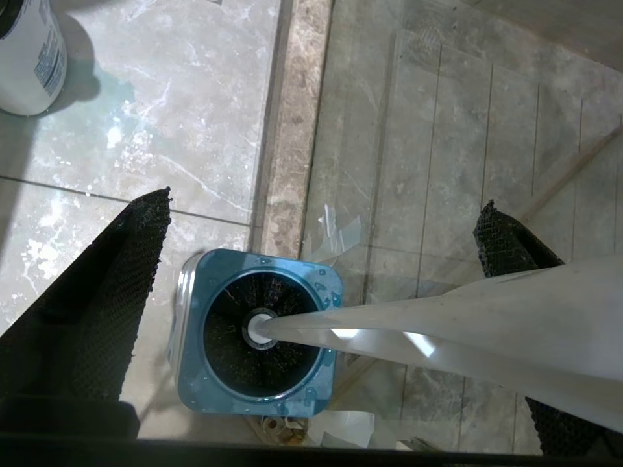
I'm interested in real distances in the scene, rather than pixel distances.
**Question:** dist the spot at pixel column 259, row 392 to the spot at pixel column 387, row 215?
**Answer:** 10.9 inches.

**Question:** dist the spot at pixel column 503, row 440 to the spot at pixel column 529, row 26?
**Answer:** 21.7 inches.

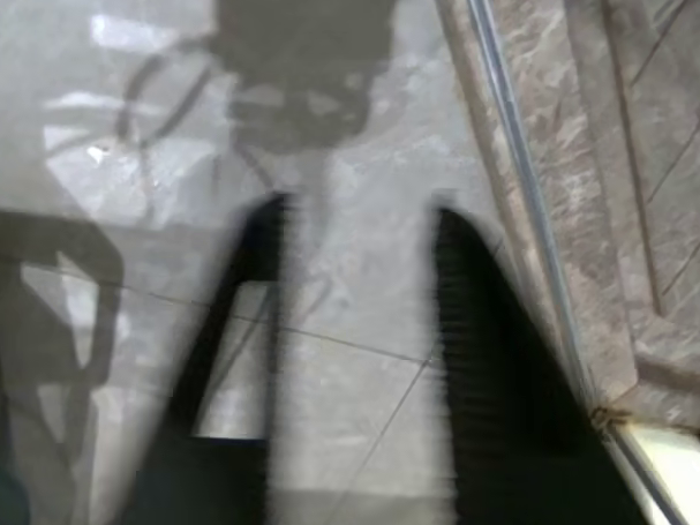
**Question:** dist the spot at pixel column 316, row 81 to the spot at pixel column 674, row 163?
**Answer:** 13.0 inches.

**Question:** dist the spot at pixel column 77, row 225 to the spot at pixel column 573, row 160?
**Answer:** 16.3 inches.

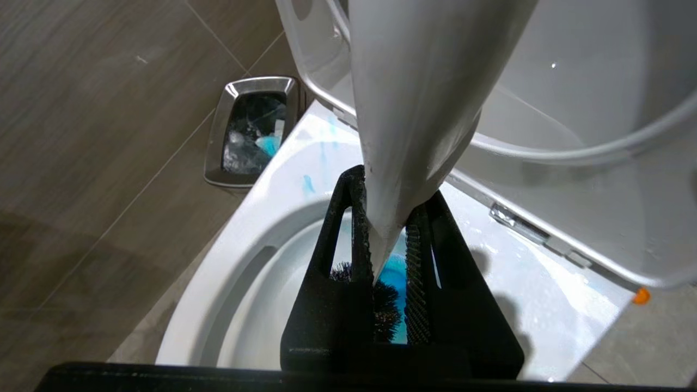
**Question:** dist the spot at pixel column 546, row 189 to the spot at pixel column 93, row 155?
**Answer:** 26.8 inches.

**Question:** dist the spot at pixel column 553, row 23 to the spot at pixel column 605, row 136?
**Answer:** 3.1 inches.

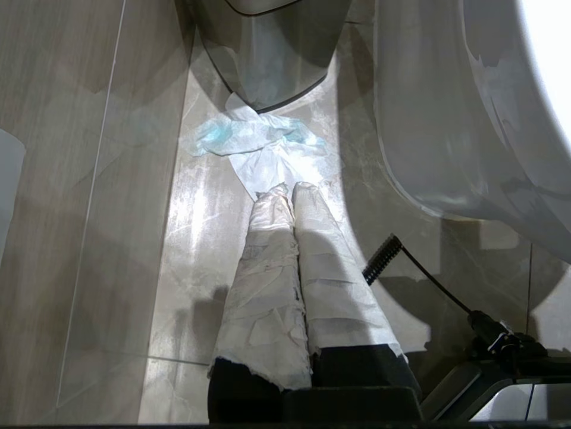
**Question:** dist the spot at pixel column 529, row 123 to the spot at pixel column 323, row 115?
**Answer:** 18.2 inches.

**Question:** dist the spot at pixel column 19, row 87 to the spot at pixel column 549, row 117?
**Answer:** 13.9 inches.

